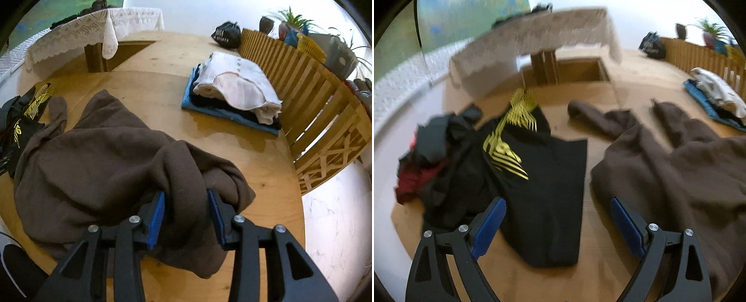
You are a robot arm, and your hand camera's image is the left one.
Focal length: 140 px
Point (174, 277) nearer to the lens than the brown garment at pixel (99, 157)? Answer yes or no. Yes
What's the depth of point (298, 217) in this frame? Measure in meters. 0.249 meters
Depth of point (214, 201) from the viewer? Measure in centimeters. 9.9 centimeters
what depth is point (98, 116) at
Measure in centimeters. 28.0 centimeters
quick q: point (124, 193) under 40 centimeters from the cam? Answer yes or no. Yes
